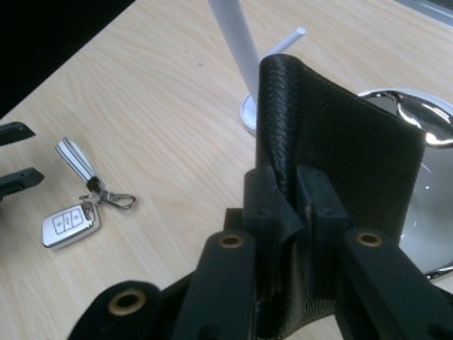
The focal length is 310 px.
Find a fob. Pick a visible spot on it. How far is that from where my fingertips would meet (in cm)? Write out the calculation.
Where the fingertips would meet: pixel (278, 187), depth ≈ 11.2 cm
Fob: pixel (72, 223), depth ≈ 34.1 cm
Forward = object depth - fingertip depth = 34.1 - 11.2 = 22.9 cm
Right of the fingertips ≈ -21.1 cm
Down from the fingertips ≈ 5.3 cm
Distance = sqrt(forward^2 + right^2 + down^2) = sqrt(22.9^2 + (-21.1)^2 + 5.3^2) = 31.6 cm
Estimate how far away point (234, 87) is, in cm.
36.6
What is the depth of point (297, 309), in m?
0.102
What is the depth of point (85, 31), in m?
0.603
